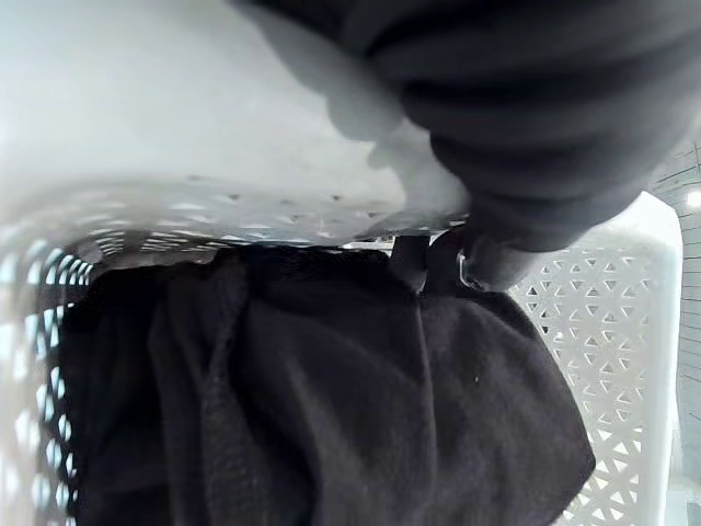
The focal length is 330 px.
How far from the camera would you say the point at 541,448 is? [centimeters] Format: JSON
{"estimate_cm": 11.8}
What's the depth of the point at 347,387 in this frame? [centimeters] Format: JSON
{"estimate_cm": 9.5}
How much farther than the point at 238,462 is the point at 650,333 from the camera? [centimeters] Format: JSON
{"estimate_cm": 8.6}
The point at 91,84 or the point at 586,500: which one is nearer the camera? Format: JSON
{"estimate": "point at 91,84"}
If I'm looking through this camera, how far away is the point at 302,491? [centimeters] Format: JSON
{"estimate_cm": 8.3}
Estimate the distance that separates the point at 347,387 and the point at 302,491. [centimeters] Format: JSON
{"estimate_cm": 2.7}
Compute the norm of the vector from the point at 238,462 to the point at 586,500. [centimeters] Format: JSON
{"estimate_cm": 21.5}
Measure the straight-line distance from the point at 650,333 to the point at 541,448. [centimeters] Format: JSON
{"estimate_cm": 10.4}
